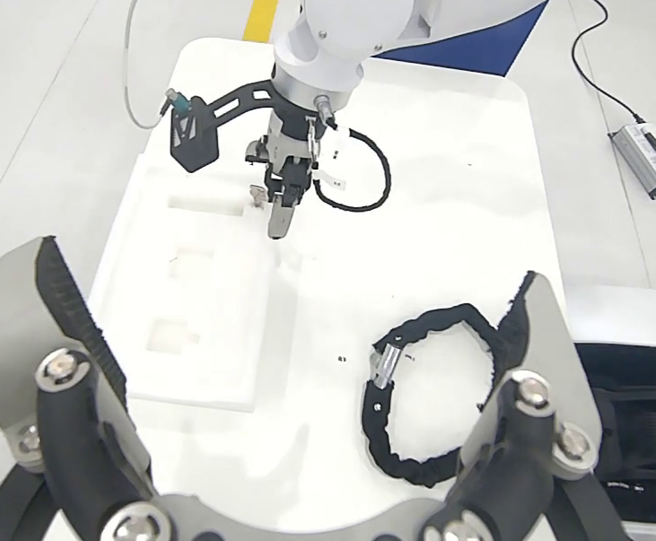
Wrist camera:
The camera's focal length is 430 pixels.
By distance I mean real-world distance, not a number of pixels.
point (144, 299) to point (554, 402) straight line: 46 centimetres
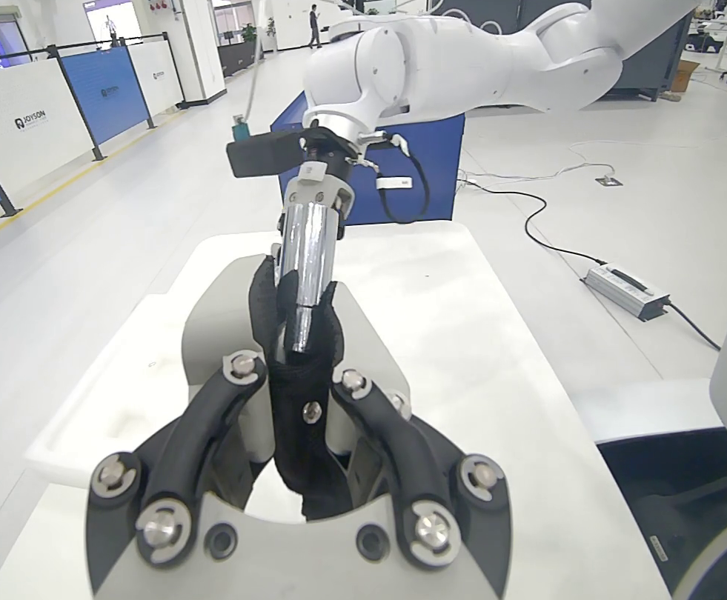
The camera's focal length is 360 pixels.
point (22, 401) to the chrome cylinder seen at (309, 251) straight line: 164 centimetres
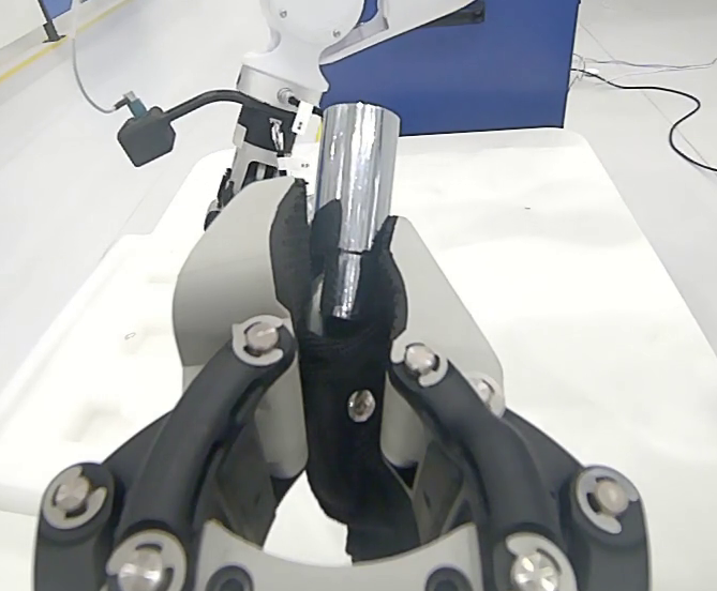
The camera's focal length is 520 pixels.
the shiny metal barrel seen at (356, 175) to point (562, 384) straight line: 37 centimetres
